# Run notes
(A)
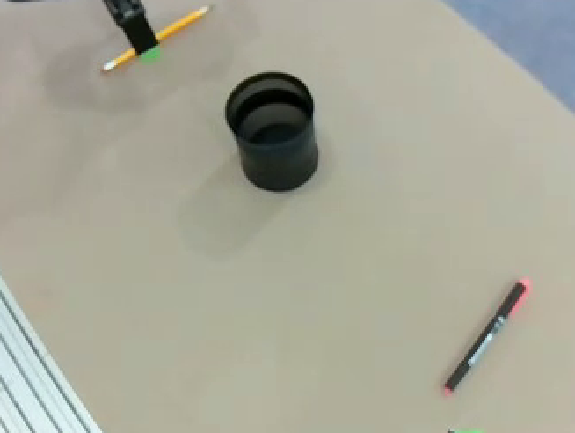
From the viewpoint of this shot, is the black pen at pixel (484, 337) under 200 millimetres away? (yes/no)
No.
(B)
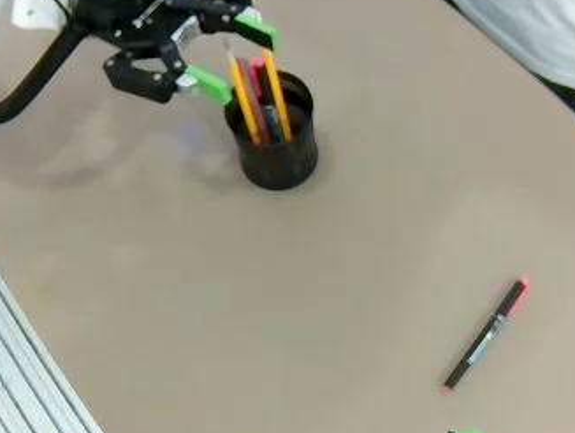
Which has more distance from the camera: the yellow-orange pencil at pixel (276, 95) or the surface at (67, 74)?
surface at (67, 74)
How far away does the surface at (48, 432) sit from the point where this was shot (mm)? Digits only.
715
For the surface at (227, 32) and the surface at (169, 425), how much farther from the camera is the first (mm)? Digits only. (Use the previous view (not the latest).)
169
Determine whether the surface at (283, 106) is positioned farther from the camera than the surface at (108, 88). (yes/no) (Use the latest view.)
No.
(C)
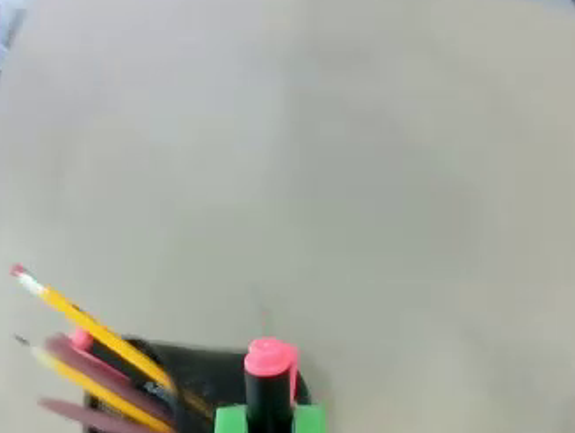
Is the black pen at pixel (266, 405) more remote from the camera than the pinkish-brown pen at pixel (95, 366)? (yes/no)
No.
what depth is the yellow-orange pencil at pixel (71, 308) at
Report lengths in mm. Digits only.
308
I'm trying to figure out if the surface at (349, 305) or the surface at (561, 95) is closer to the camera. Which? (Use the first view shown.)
surface at (349, 305)
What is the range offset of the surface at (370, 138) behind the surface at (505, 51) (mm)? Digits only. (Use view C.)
50
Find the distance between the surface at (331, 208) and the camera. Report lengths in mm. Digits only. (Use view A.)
648
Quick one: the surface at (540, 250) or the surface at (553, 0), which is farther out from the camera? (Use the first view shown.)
surface at (553, 0)
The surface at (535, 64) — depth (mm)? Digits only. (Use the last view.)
304
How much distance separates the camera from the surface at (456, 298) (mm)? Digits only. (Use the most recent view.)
309
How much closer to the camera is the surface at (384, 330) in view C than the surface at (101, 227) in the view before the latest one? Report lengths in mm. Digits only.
328
